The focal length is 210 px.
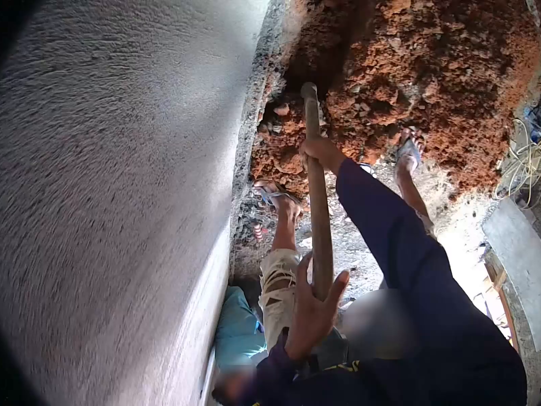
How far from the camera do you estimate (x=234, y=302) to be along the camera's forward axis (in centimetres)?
115.5

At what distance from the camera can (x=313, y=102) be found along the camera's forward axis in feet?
1.887

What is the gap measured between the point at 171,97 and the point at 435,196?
1.096 meters

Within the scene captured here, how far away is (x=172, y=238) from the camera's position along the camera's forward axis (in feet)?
1.125

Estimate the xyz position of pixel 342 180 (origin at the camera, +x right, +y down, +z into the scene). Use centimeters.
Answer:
(13.6, -4.3, 37.4)

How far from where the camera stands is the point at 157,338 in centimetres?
30.0

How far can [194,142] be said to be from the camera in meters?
0.330

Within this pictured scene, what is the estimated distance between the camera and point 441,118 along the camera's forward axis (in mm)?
513

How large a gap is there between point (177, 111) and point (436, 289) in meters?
0.391

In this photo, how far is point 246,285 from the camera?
1.355m

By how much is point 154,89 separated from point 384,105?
28.72 inches

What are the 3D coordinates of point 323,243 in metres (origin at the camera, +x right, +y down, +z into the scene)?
(0.086, 0.066, 0.329)

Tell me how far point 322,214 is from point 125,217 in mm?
309

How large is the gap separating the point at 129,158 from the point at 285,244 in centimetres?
63.1

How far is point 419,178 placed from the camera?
0.736 meters

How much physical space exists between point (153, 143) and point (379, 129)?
0.692m

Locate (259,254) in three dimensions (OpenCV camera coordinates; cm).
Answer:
(-7.0, 30.4, 120.2)

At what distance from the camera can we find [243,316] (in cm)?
111.4
